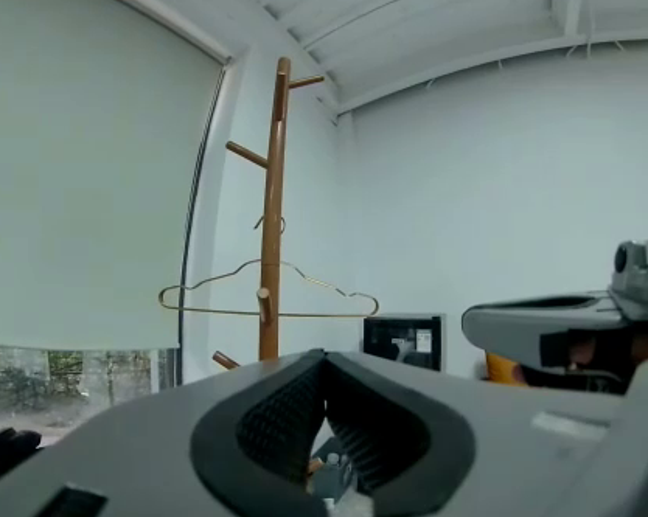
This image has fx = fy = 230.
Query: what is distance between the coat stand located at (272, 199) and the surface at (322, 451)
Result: Estimated: 1.506 meters.
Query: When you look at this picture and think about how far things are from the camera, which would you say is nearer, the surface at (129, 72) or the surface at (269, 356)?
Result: Looks like the surface at (269, 356).
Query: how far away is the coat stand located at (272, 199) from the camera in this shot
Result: It's about 0.399 meters away.
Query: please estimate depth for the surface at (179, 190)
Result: Around 0.963 meters.
